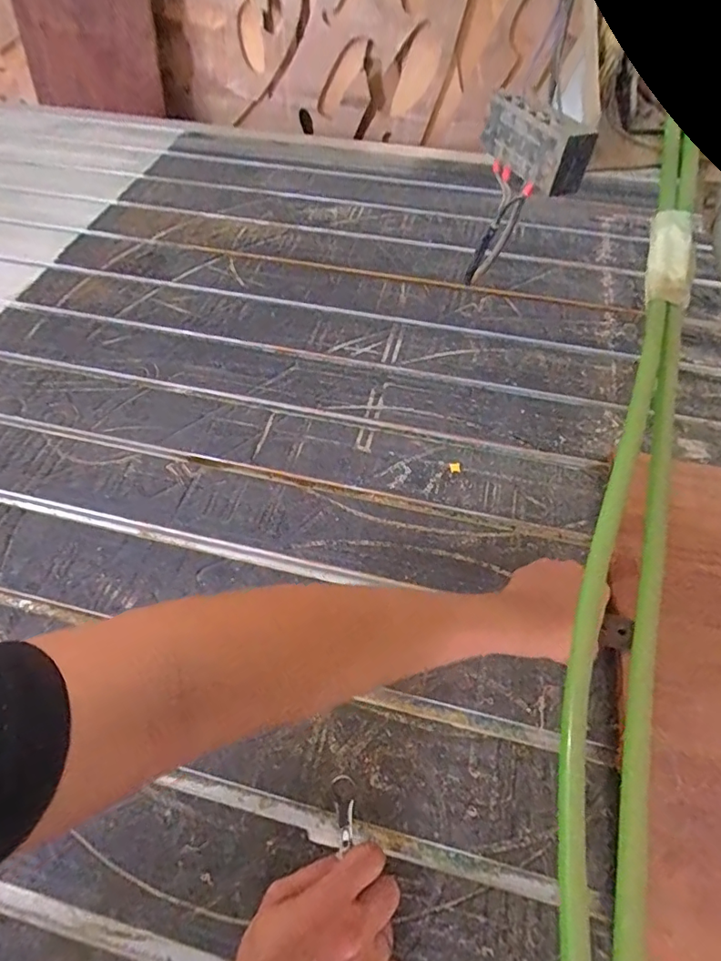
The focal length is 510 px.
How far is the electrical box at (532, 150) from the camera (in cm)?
21.4
